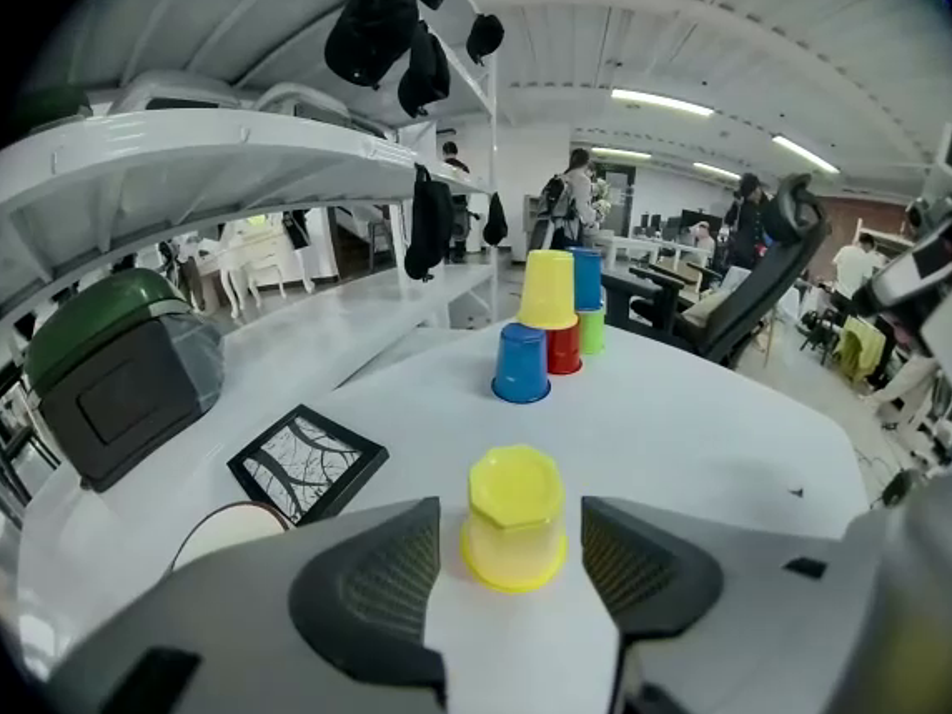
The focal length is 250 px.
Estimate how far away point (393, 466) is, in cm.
20.6
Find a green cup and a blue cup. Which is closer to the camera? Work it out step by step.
Green cup: at (593, 333), depth: about 36.9 cm
Blue cup: at (521, 365), depth: about 26.7 cm
Depths: 26.7 < 36.9
Closer: blue cup
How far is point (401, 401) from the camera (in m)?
0.280
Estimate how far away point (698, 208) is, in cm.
395.3
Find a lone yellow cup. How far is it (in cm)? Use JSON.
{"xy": [518, 520], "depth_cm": 10.1}
